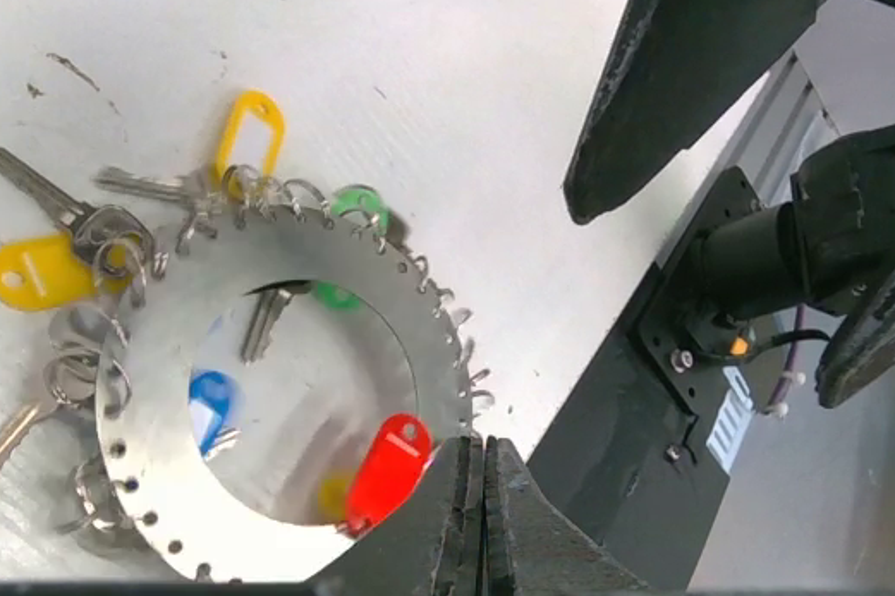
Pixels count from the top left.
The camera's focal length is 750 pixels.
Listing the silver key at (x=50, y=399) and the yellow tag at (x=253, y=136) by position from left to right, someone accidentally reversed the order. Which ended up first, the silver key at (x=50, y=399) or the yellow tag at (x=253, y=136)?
the yellow tag
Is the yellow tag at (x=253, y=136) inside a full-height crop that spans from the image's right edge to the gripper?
no
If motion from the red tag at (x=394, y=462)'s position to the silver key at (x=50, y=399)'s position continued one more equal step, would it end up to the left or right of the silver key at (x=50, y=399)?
left
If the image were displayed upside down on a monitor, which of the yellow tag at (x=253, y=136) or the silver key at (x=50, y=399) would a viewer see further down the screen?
the yellow tag
